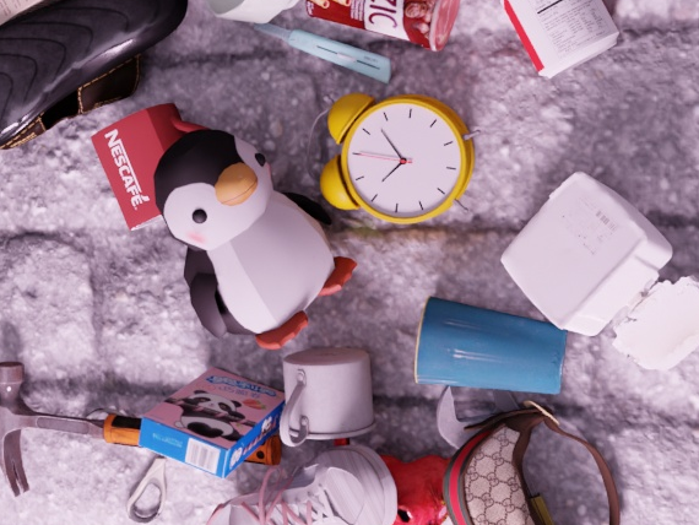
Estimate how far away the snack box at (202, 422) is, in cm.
103.9
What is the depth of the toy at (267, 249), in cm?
99.9
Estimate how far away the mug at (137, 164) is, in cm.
106.5
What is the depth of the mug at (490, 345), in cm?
97.6
